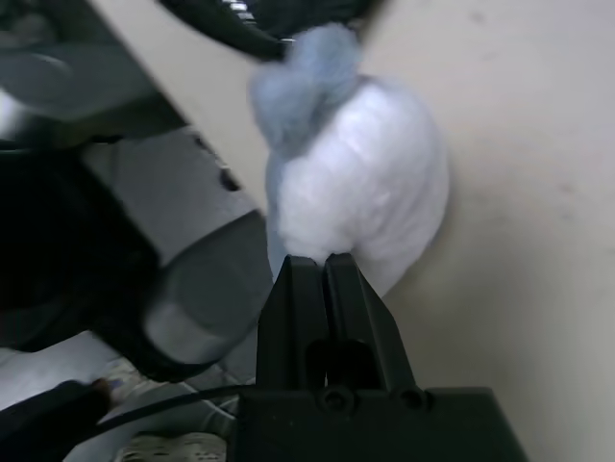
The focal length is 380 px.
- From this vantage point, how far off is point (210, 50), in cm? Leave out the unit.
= 23.0
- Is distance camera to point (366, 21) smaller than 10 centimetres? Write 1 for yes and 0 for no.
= 0
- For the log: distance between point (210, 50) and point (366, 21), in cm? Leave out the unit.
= 9.5
